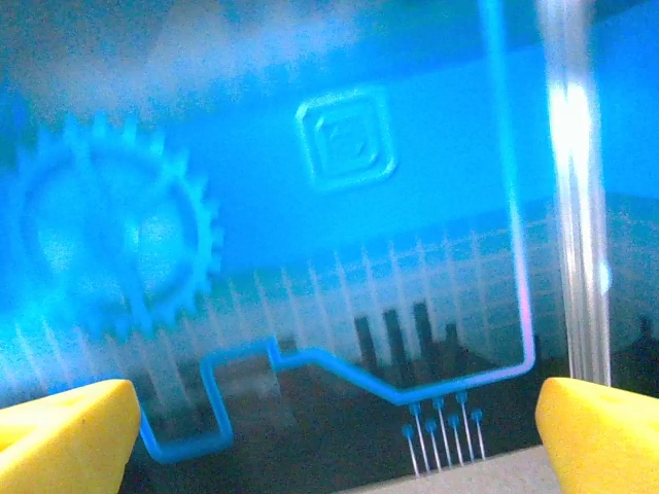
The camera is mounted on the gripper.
**Question:** What depth does the camera see the blue back wall at (340, 258) at, in cm?
**Answer:** About 54.8 centimetres from the camera.

**Question:** Could you check which is nearer to the camera, the spot at (34, 430) or the spot at (280, 428)?
**Answer:** Should be the spot at (34, 430).

**Question:** What depth would a depth sensor at the camera report for the spot at (408, 392), in cm?
**Answer:** About 60.9 centimetres from the camera.

